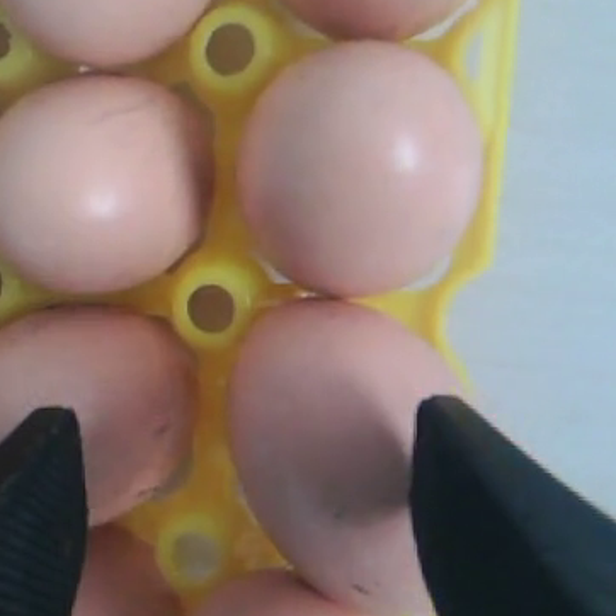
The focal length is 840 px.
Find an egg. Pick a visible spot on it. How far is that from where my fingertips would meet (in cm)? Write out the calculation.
Where the fingertips would meet: at (246, 469), depth ≈ 12.0 cm
Egg: at (361, 154), depth ≈ 13.2 cm
Ahead = object depth - fingertip depth = 13.2 - 12.0 = 1.2 cm
Right of the fingertips ≈ 1.8 cm
Down from the fingertips ≈ -4.6 cm
Distance = √(ahead² + right² + down²) = √(1.2² + 1.8² + (-4.6)²) = 5.1 cm
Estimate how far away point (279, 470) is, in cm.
13.8
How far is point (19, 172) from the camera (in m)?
0.149
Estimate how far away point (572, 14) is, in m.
0.193
